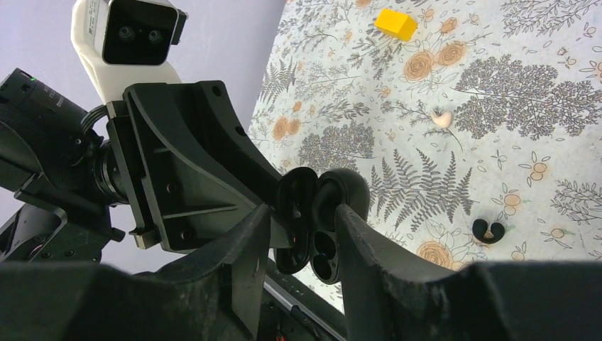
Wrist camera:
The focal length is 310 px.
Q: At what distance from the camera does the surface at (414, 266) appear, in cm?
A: 7.5 centimeters
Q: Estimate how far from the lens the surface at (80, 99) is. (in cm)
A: 51.9 centimeters
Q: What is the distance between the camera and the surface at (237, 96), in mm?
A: 696 millimeters
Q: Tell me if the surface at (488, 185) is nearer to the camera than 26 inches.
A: Yes
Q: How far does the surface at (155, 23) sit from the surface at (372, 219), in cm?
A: 31.5 centimeters
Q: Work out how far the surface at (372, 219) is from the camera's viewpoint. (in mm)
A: 396 millimeters
